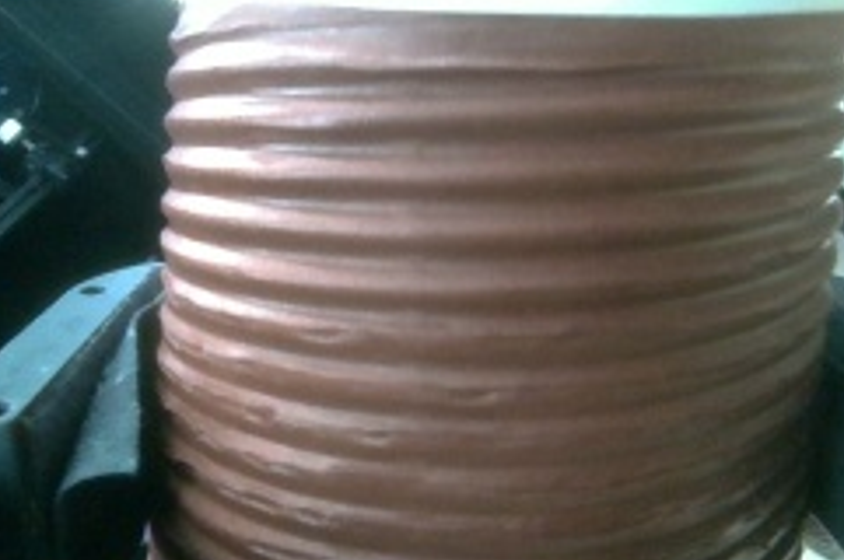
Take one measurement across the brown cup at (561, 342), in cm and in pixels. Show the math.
True span ~ 6.4 cm
Edge pixels: (164, 340), (822, 344)
Span in pixels = sqrt((822 - 164)**2 + (344 - 340)**2) = 658 px
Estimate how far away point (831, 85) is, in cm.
6.7
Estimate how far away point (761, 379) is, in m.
0.068
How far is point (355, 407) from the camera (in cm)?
6.1
